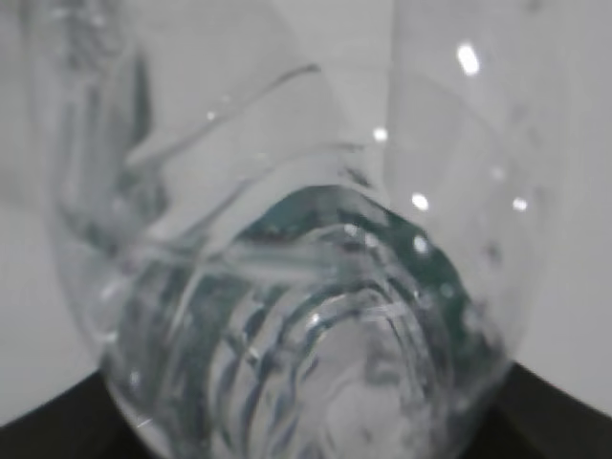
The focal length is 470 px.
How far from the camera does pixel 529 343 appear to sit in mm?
411

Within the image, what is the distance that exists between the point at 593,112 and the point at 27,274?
0.46 metres

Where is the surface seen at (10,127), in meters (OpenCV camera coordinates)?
(-0.141, -0.040, 0.224)

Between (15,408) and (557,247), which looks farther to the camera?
(557,247)

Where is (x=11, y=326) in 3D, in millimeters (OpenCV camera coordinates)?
(-137, 53, 218)

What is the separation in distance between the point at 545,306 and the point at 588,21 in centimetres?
26.7

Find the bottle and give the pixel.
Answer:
(307, 288)

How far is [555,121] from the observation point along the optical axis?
42.5 centimetres

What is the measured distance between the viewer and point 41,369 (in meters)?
0.23

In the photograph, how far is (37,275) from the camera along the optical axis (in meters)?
0.23

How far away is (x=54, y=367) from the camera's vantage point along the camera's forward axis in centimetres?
23.3

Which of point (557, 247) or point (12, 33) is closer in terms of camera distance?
point (12, 33)

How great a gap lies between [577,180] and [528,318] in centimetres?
13.1

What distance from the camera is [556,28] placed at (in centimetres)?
44.0

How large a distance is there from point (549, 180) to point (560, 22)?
15.1 cm

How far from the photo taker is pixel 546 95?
0.43m

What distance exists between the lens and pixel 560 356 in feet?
1.30
